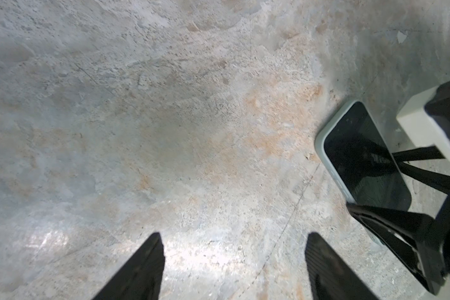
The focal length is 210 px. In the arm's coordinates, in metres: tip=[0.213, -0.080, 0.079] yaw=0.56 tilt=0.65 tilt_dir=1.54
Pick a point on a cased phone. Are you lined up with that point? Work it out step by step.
Cased phone: at (362, 155)
Where the gripper would land if lowered straight down: (192, 197)
Offset right in the picture ≈ 0.179 m
Offset up in the picture ≈ 0.024 m
Picture right, in the arm's axes = (cos(yaw), sin(yaw)) = (cos(0.56), sin(0.56)) = (0.847, 0.531)
Picture up, in the arm's axes = (-sin(yaw), cos(yaw)) = (-0.531, 0.847)
Move = offset right * picture right + offset up * picture up = 0.179 * (0.847, 0.531) + 0.024 * (-0.531, 0.847) = (0.139, 0.115) m
Goal = tip + move = (0.213, -0.080) + (0.139, 0.115) = (0.352, 0.035) m
Length of the move = sqrt(0.139^2 + 0.115^2) = 0.180 m
Lined up (within 0.02 m)? 0.180 >= 0.02, so no
